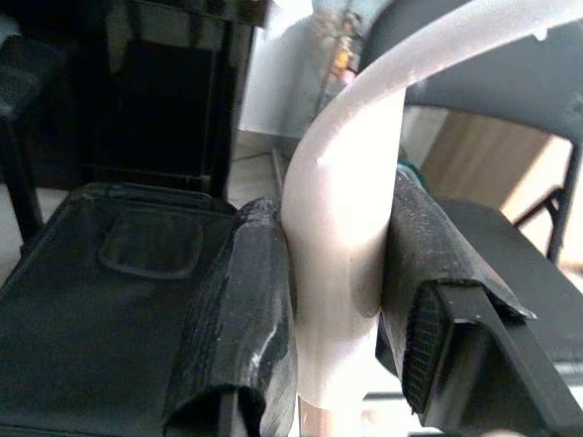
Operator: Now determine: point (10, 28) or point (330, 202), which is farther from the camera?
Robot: Point (10, 28)
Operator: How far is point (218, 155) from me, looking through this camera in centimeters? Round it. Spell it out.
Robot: Eighty-six centimetres
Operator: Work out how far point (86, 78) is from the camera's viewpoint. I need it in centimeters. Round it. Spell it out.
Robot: Eighty-four centimetres
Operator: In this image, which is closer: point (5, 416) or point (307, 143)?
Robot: Point (307, 143)
